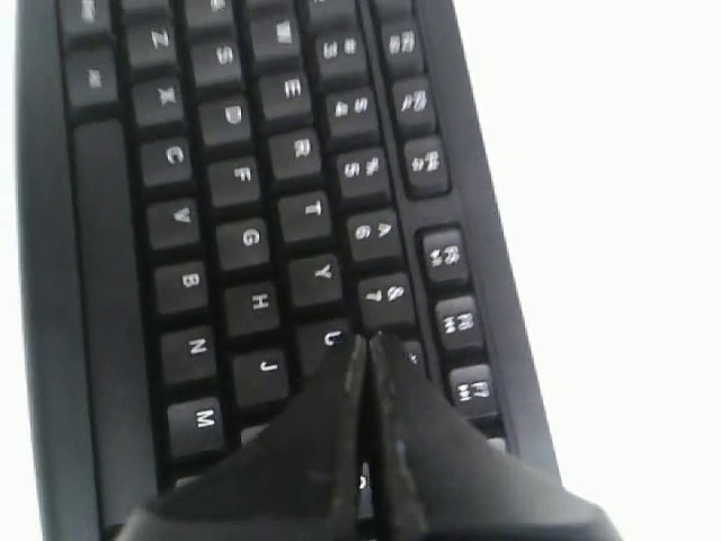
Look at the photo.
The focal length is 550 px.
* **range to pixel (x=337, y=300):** 15 cm.
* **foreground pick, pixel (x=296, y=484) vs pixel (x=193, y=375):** Pixel (x=296, y=484).
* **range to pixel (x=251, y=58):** 17 cm.
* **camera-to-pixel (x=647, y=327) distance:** 17 cm.
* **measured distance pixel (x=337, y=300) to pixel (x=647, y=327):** 10 cm.
